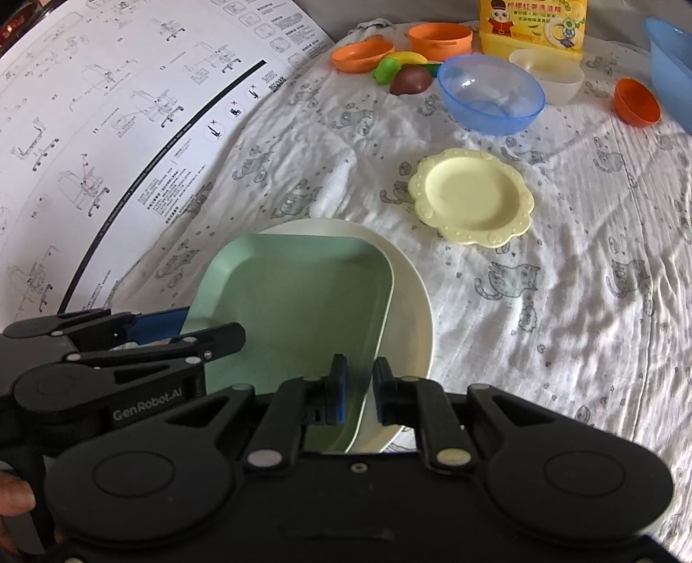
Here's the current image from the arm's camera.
Do you see a green square plate anywhere?
Yep
